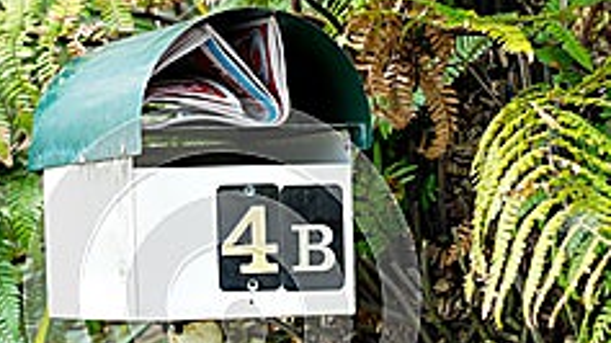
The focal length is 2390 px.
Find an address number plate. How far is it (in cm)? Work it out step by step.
Pixel: (279, 238)
Edges: (217, 233), (344, 243)
Span in pixels = √((344 − 217)² + (243 − 233)²) = 127 px
True span ≈ 12.3 cm
Distance from the camera = focal length × true span / span in pixels = 2390 × 12.3 / 127 = 231.5 cm
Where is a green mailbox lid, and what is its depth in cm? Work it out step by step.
Pixel: (127, 73)
Edges: (34, 114), (351, 65)
Span in pixels = √((351 − 34)² + (114 − 65)²) = 321 px
True span ≈ 31.3 cm
Distance from the camera = focal length × true span / span in pixels = 2390 × 31.3 / 321 = 233.0 cm
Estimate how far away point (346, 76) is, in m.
2.345
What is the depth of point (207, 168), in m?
2.308
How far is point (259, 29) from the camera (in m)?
2.335
